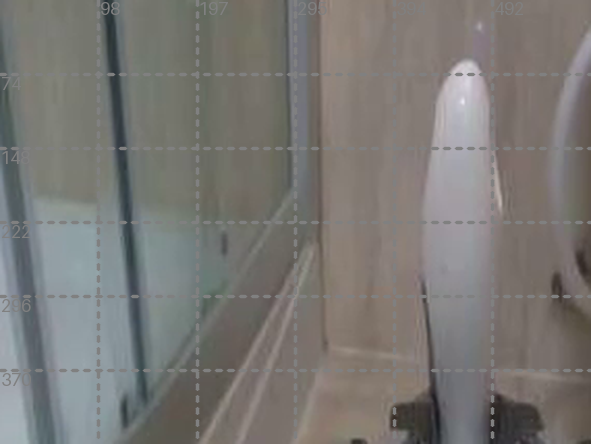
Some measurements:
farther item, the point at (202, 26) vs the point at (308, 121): the point at (308, 121)
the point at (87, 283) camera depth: 19.7 inches
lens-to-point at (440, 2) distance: 27.9 inches
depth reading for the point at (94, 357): 19.6 inches
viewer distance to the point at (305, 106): 30.2 inches
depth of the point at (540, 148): 28.5 inches
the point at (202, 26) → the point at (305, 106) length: 5.9 inches
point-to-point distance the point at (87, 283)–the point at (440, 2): 16.4 inches
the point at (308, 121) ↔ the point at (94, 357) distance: 13.6 inches
